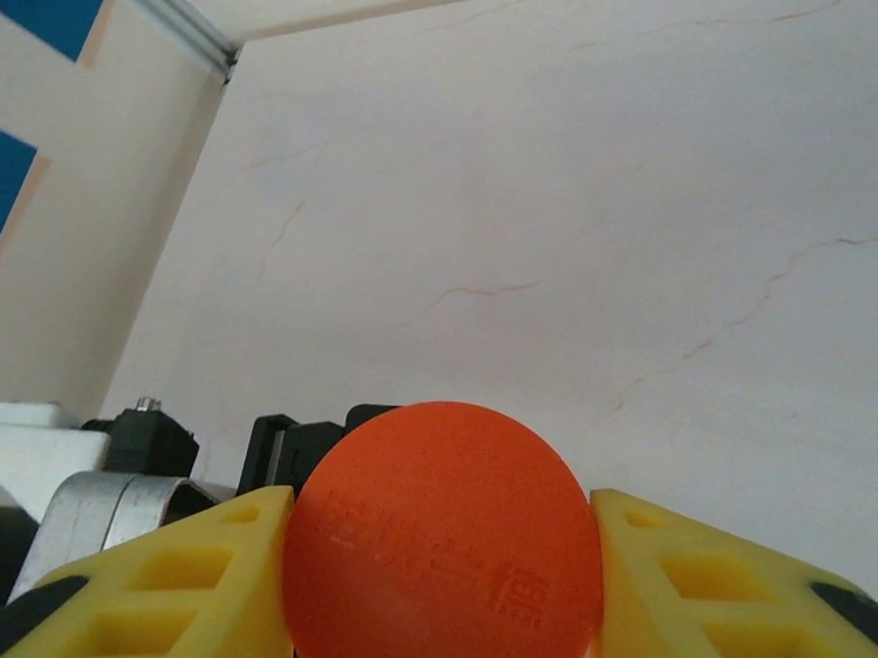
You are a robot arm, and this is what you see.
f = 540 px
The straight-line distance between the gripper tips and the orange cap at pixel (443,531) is 12 mm.
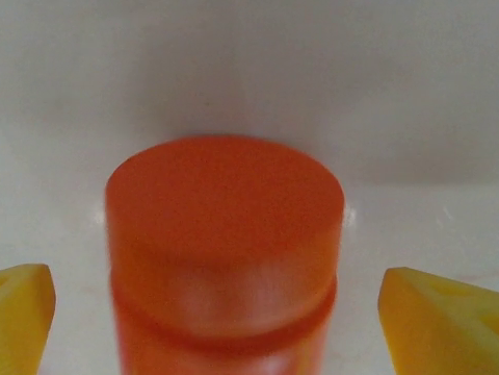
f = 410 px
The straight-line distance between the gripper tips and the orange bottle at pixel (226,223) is 21 mm.
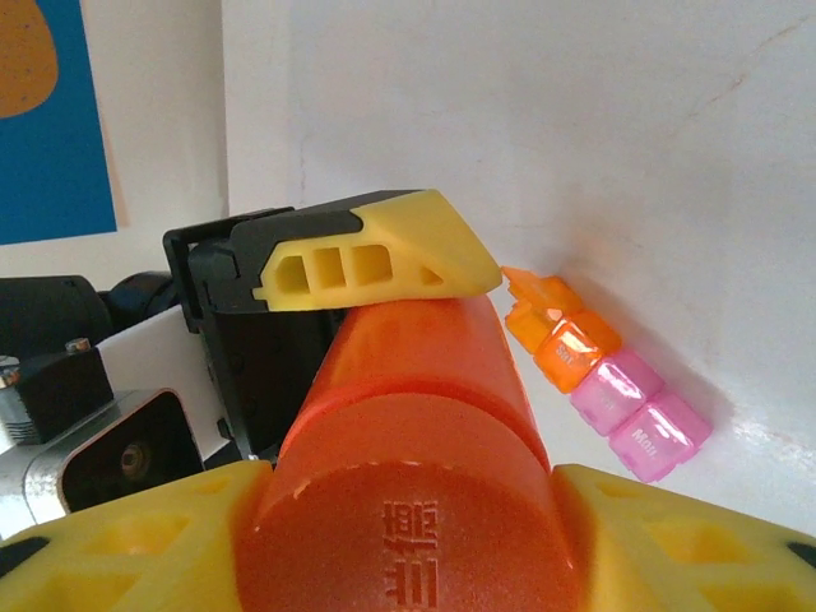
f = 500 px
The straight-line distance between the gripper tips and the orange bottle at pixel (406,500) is 27 mm.
